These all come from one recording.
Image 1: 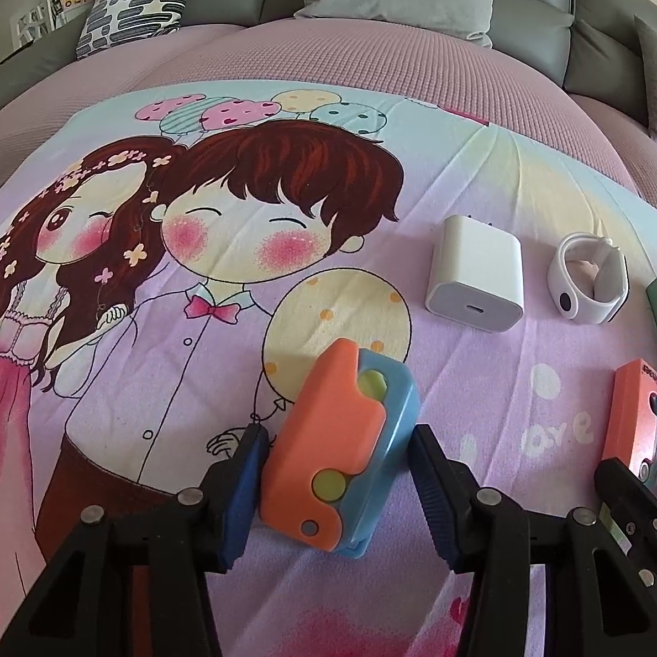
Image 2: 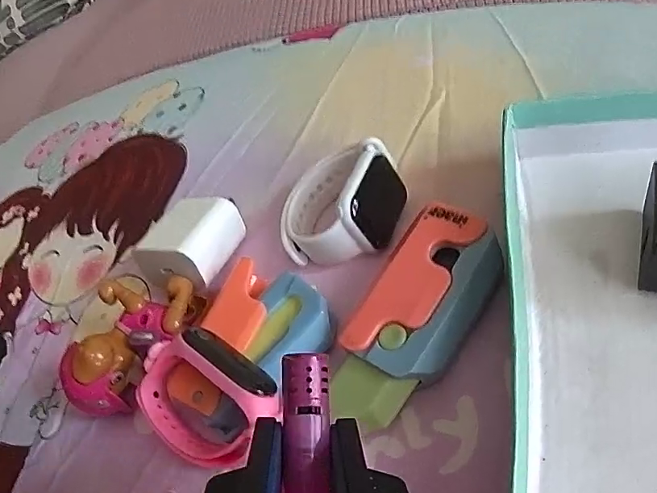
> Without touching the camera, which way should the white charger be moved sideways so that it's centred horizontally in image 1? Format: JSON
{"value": "left"}
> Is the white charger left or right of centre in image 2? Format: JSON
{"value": "left"}
